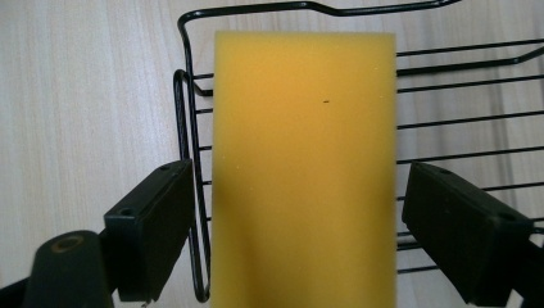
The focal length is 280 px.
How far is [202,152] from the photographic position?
17.3 cm

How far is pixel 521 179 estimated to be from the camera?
173mm

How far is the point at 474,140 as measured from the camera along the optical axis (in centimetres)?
17.4

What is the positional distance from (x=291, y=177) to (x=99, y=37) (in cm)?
15.8

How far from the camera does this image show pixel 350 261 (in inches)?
4.08

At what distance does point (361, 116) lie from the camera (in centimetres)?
10.5

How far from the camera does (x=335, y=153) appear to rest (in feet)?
0.34

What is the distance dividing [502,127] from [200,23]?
201mm

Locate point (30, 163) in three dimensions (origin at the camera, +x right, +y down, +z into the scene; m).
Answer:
(-0.150, 0.006, 0.172)

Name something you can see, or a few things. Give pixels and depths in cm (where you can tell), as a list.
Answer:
- blue underside (306,167): 10.4 cm
- black wire rack (193,116)

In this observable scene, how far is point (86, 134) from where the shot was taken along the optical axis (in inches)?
6.80

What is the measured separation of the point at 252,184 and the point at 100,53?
14.2 centimetres

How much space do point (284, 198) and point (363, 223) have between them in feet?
0.10

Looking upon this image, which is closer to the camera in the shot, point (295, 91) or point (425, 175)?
point (425, 175)

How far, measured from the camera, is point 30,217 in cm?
17.2

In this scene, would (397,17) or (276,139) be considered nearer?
(276,139)

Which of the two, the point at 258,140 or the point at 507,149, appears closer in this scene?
the point at 258,140

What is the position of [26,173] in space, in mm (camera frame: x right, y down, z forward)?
(-152, 13, 172)
